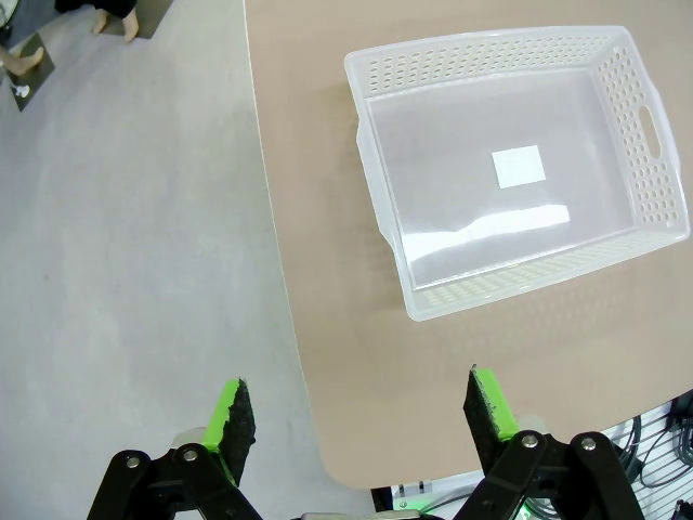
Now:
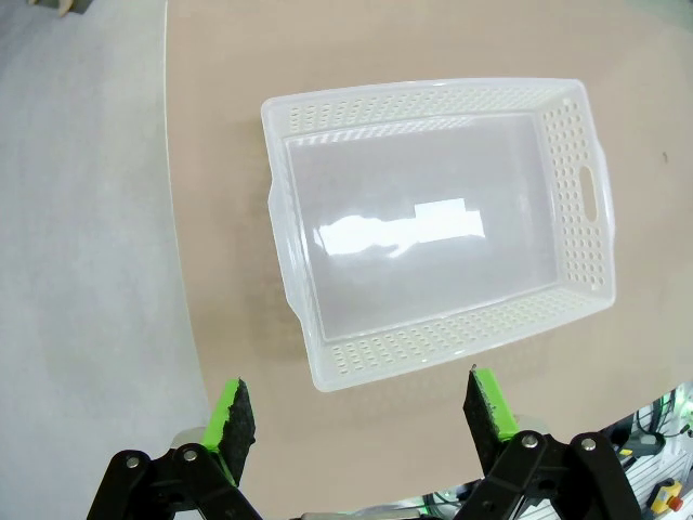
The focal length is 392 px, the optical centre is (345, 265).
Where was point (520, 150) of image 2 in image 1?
[582, 101]
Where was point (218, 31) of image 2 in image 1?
[294, 15]
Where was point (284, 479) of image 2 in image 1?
[374, 439]
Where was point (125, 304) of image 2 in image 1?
[209, 310]
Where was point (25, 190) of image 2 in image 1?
[106, 204]
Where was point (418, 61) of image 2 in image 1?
[478, 27]
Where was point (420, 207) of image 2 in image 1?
[497, 155]
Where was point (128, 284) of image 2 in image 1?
[212, 289]
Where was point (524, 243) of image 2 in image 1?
[598, 188]
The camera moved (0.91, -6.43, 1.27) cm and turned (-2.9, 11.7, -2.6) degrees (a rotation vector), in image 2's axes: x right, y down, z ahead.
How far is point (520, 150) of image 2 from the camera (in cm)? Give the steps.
Same point in image 1: (582, 101)
Lens distortion: too large to triangulate
Depth by eye ≈ 35.8 cm
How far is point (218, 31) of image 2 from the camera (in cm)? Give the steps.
Same point in image 1: (294, 15)
Lens distortion: too large to triangulate
Depth by eye ≈ 30.7 cm
